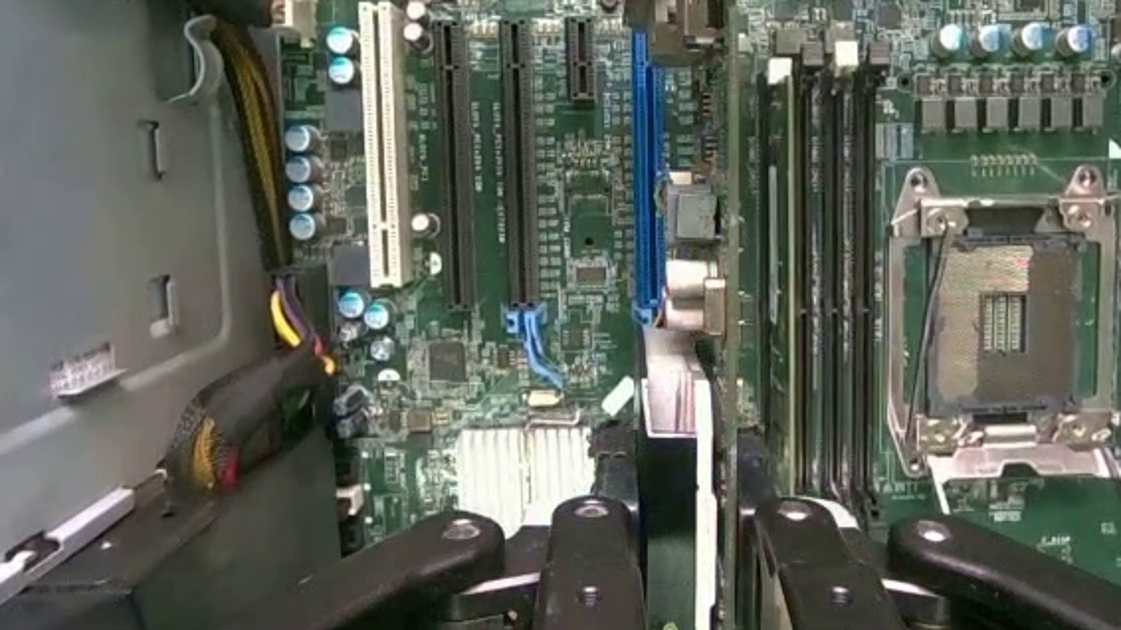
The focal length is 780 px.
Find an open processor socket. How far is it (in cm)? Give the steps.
Pixel: (1001, 325)
Edge pixels: (886, 328), (1112, 328)
Size in pixels = 1112 − 886 = 226 px
Physical size ≈ 7.7 cm
Distance from the camera = focal length × physical size ÷ size in pixels = 780 × 7.7 ÷ 226 = 26.6 cm
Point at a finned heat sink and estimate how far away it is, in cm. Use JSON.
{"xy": [508, 460], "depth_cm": 24.9}
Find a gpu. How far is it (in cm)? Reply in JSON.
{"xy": [674, 472], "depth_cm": 12.0}
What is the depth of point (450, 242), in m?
0.241
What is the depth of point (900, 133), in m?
0.251
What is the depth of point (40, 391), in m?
0.150
